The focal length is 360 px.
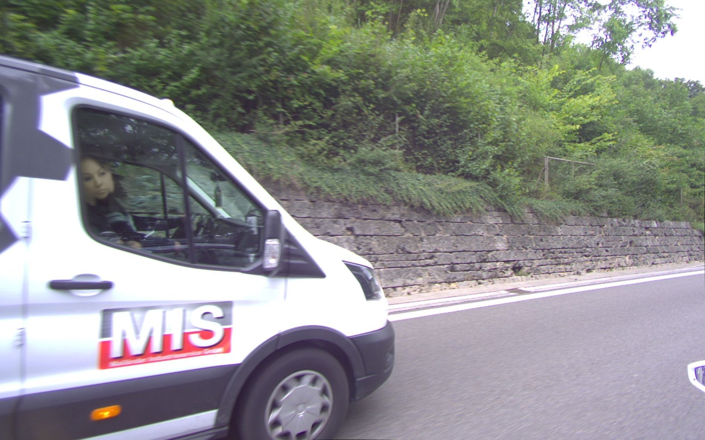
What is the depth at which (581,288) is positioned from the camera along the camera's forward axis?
325 inches

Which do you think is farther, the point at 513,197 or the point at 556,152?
the point at 556,152

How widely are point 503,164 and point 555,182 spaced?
2.65 m

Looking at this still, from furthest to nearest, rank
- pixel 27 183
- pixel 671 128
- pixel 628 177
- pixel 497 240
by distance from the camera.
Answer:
pixel 671 128
pixel 628 177
pixel 497 240
pixel 27 183

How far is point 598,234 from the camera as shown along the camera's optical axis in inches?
468

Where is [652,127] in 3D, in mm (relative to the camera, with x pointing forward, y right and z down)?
(18761, 15416, -4778)

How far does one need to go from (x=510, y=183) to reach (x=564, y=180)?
9.74 ft

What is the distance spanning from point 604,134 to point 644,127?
9.02 meters

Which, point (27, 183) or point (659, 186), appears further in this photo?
point (659, 186)

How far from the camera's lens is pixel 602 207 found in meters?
12.4

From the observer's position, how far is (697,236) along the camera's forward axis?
1656 cm

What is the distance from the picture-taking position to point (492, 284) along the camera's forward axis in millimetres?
8401

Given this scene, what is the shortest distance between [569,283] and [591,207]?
4.75 m

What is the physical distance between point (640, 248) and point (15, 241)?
1674 centimetres

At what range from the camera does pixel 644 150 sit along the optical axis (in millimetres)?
15451

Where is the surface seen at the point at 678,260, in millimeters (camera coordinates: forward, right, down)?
(14690, 13125, 1470)

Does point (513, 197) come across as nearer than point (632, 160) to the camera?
Yes

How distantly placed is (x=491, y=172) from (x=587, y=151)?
5.53 meters

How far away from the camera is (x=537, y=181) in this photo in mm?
10982

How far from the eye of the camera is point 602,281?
30.0ft

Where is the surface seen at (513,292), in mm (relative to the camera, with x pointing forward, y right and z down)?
(7562, 3318, 1413)

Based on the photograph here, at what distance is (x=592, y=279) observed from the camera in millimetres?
9581

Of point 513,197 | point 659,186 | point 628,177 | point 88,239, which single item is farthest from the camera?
point 659,186
